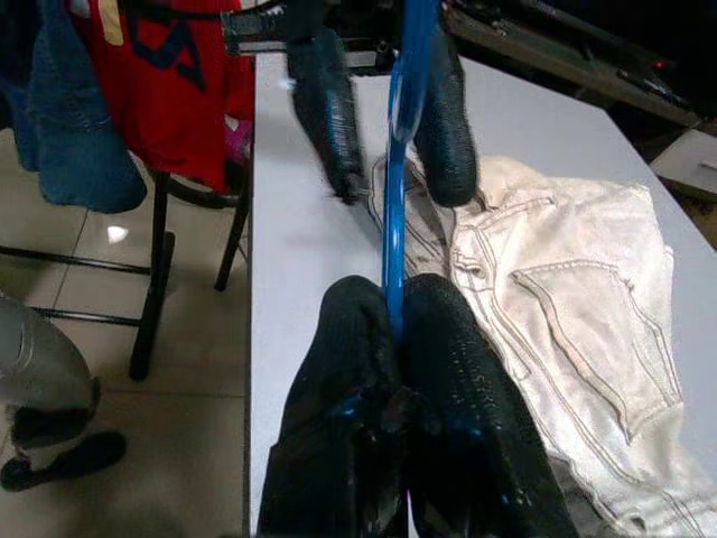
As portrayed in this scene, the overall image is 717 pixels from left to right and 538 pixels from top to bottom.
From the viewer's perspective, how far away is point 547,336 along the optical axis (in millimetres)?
359

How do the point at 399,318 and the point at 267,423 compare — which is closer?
the point at 399,318

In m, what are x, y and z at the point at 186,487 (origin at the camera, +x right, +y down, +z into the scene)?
(-0.311, 0.410, 0.827)

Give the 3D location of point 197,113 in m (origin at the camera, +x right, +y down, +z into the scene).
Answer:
(-0.221, -0.208, 0.629)

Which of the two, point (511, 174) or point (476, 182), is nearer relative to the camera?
point (476, 182)

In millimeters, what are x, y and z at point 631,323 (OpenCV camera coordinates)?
(252, 55, 413)

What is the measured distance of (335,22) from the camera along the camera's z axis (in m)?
0.160

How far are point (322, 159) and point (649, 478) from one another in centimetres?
31.4

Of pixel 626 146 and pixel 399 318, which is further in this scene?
pixel 626 146

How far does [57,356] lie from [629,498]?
1.728ft

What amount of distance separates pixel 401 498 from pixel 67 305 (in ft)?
3.574

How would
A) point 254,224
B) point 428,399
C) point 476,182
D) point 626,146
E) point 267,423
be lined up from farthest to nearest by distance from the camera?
point 626,146, point 254,224, point 267,423, point 476,182, point 428,399

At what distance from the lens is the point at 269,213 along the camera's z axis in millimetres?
386

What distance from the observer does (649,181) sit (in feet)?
2.452

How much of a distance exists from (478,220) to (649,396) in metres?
0.205

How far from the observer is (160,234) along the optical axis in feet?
2.908

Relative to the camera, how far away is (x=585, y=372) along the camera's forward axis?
0.343 m

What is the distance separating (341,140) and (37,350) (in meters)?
0.458

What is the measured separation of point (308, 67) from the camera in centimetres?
14.1

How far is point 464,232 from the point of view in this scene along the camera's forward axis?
0.389 m

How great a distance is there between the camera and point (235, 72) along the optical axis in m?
0.589

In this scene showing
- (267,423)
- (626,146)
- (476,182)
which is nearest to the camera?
(476,182)

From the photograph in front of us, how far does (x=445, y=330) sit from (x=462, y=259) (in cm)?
29.5
